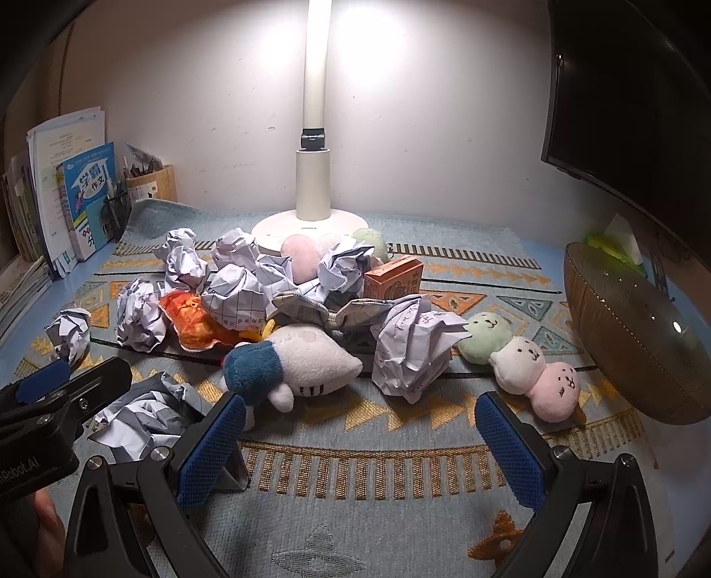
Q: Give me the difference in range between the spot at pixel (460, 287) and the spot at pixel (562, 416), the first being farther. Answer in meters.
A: 0.143 m.
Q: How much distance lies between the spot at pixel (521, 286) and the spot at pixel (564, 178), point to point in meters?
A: 0.278 m.
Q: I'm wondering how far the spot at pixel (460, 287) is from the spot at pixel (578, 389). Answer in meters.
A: 0.166 m.
